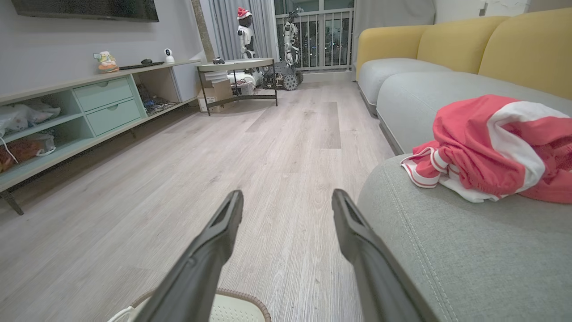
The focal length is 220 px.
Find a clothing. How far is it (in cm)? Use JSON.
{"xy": [497, 154], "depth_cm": 27.2}
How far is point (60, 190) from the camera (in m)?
1.238
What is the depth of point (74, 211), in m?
1.045
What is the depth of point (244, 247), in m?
0.759
